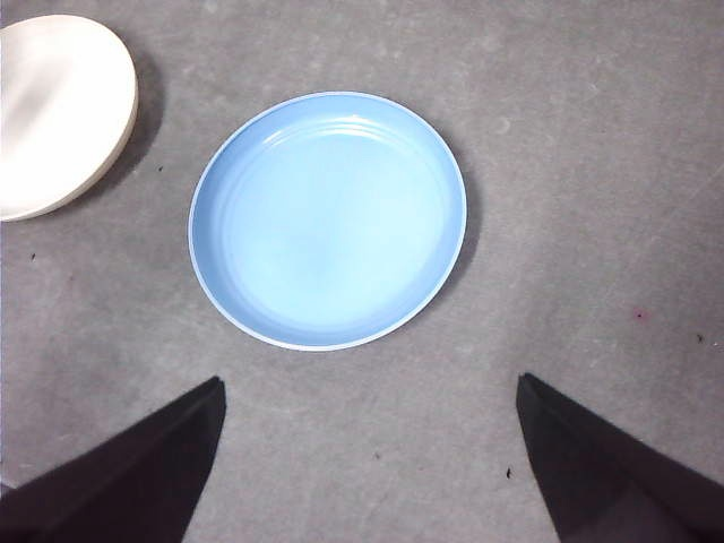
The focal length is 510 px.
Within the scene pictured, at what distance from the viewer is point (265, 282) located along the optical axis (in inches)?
14.51

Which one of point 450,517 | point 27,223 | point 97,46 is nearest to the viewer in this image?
point 450,517

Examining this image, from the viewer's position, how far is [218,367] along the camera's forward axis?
362 mm

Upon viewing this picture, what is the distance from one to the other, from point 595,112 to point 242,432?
13.60 inches

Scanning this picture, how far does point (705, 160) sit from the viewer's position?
36.4 centimetres

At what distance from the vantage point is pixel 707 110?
1.231 ft

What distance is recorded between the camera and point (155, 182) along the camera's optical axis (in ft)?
1.371

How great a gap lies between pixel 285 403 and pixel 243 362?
4.3 centimetres

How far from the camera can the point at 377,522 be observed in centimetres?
31.6

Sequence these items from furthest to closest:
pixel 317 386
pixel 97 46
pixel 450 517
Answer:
pixel 97 46, pixel 317 386, pixel 450 517

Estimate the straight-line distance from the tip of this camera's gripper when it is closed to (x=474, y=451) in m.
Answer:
0.226

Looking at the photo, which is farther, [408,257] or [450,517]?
[408,257]

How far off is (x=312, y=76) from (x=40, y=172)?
0.784ft

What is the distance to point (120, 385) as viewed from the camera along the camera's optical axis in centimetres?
36.6

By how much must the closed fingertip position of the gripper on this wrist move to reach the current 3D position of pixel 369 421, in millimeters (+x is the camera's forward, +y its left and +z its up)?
(214, 2, -70)

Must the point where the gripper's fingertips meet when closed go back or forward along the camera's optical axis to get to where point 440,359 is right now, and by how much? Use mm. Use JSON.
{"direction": "forward", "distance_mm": 221}

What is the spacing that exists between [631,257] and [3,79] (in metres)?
0.564

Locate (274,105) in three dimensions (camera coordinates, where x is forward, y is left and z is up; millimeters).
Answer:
(429, 81, 138)

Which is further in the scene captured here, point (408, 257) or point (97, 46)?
point (97, 46)

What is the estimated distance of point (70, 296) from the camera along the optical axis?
0.393 metres

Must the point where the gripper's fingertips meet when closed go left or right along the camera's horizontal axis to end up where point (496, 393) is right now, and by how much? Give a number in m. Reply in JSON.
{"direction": "right", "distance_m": 0.080}

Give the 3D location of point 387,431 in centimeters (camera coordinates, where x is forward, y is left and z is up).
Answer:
(33.3, -1.1, -10.6)

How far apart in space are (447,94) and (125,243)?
11.08 inches

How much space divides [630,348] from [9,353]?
44.2 centimetres

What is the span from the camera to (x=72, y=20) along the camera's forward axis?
1.481ft

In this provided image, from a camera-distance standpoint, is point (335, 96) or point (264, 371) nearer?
point (264, 371)

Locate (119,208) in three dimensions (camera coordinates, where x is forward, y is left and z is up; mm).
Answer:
(414, 203, 49)
